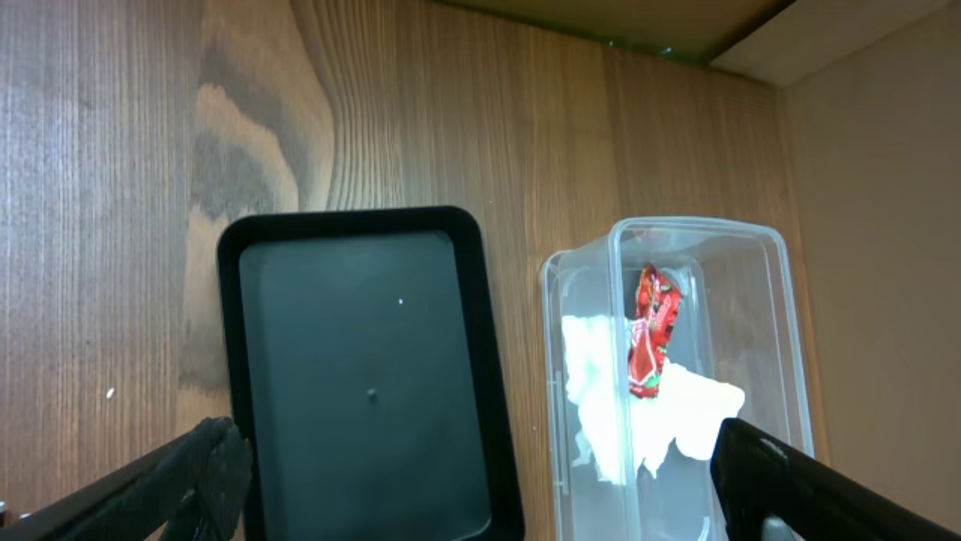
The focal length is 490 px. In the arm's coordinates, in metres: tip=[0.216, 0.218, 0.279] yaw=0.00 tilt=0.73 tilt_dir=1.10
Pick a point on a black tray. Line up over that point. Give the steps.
Black tray: pixel (365, 362)
Spot straight below the gripper: (329, 381)
Offset right in the image ≈ 0.026 m
Offset up in the image ≈ 0.014 m
Image right, in the arm's axes = (cos(yaw), sin(yaw)) = (cos(0.00), sin(0.00)) = (1.000, 0.000)
Image up, in the arm's axes = (-sin(yaw), cos(yaw)) = (0.000, 1.000)
Move = offset right × image right + offset up × image up = 0.026 × (1.000, 0.000) + 0.014 × (0.000, 1.000) = (0.026, 0.014) m
New position = tip + move = (0.216, 0.218) + (0.026, 0.014) = (0.242, 0.232) m
Length of the move = √(0.026² + 0.014²) = 0.030 m
Lined up already (within 0.02 m)? 0.030 ≥ 0.02, so no
